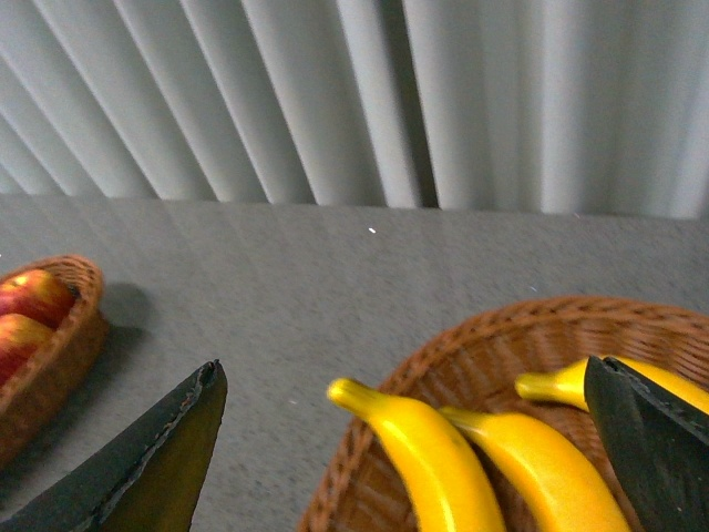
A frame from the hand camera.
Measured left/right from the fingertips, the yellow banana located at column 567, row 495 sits 8.4 centimeters right.
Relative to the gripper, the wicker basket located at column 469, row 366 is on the right.
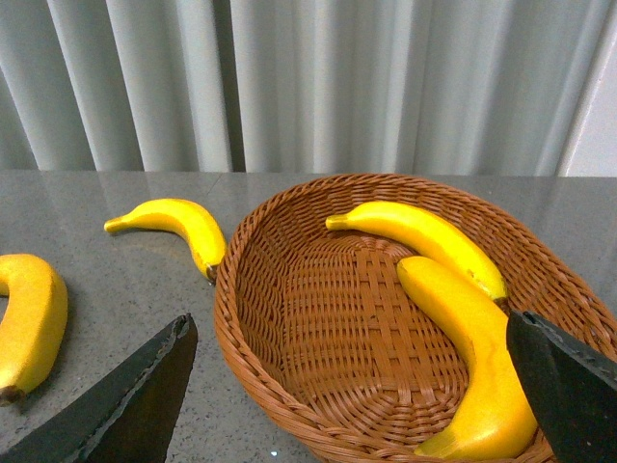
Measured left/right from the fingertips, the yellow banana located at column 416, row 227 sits 9.8 centimeters right.
